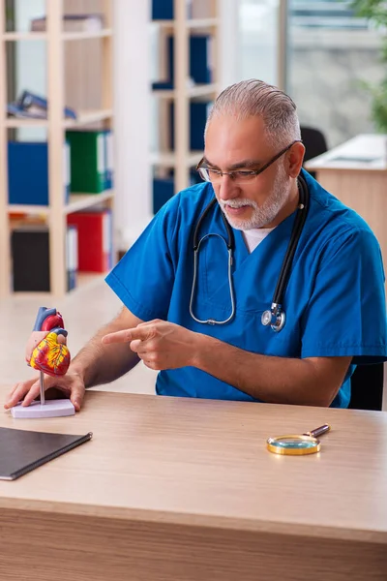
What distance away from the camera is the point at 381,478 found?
1.48 meters

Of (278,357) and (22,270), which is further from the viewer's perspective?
(22,270)

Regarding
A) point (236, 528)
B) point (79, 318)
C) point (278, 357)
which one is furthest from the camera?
point (79, 318)

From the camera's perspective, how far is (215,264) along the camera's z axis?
2.08 meters

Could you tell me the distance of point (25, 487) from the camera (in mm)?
1446

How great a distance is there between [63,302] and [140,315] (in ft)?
10.6

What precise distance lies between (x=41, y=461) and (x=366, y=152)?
13.2 ft

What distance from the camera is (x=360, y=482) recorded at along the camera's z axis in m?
1.46

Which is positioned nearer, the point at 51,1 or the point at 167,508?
the point at 167,508

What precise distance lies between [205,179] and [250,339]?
0.31m

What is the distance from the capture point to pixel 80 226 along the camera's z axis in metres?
5.90

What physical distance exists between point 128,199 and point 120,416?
482 centimetres

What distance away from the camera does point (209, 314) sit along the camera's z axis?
207 centimetres

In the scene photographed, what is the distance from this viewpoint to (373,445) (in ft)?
5.31

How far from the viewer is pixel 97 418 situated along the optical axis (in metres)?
1.75

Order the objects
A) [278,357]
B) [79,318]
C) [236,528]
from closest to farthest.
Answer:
[236,528] → [278,357] → [79,318]

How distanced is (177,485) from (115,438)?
229mm

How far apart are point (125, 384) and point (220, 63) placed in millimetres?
3821

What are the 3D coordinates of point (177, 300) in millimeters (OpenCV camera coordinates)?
(-32, 20, 2102)

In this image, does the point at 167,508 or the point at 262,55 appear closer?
the point at 167,508

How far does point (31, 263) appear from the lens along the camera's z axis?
5449 millimetres

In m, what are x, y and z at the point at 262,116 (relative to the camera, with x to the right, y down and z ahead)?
(0.12, -0.31, 1.91)

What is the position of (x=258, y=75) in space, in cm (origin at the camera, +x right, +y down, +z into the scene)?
(50, -164, 805)
